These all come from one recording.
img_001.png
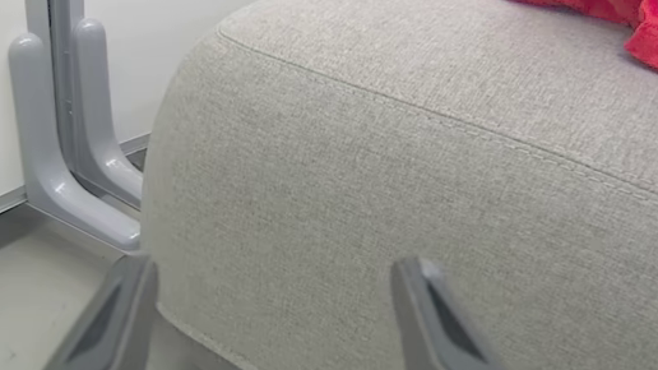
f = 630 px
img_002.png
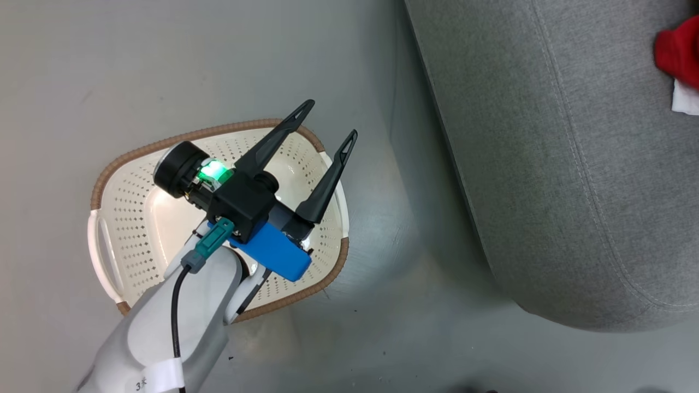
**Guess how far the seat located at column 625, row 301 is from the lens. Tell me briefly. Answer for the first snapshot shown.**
Approximately 11.1 inches.

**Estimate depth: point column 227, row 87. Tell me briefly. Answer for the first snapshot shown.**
It's 15.2 inches away.

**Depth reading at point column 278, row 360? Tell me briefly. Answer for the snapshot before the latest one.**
That's 16.2 inches.

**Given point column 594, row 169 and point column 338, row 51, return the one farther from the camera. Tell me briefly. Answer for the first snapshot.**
Farther: point column 338, row 51

